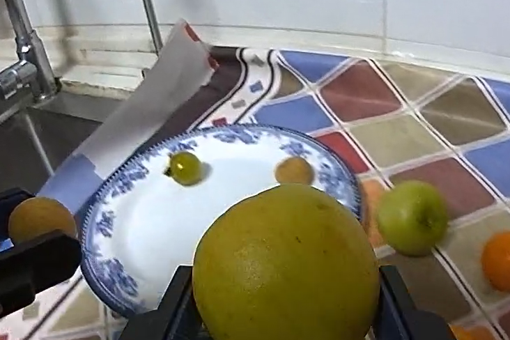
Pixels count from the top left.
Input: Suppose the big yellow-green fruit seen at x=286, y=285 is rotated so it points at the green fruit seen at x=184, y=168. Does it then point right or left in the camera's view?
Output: Left.
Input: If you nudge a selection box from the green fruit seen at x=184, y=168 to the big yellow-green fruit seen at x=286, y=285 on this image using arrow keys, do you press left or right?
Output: Right.
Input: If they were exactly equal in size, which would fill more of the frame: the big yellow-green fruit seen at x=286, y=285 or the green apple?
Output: The big yellow-green fruit.
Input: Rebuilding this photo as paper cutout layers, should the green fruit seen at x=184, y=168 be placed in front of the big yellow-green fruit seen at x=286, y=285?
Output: No.
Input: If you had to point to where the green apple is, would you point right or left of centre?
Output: Right.
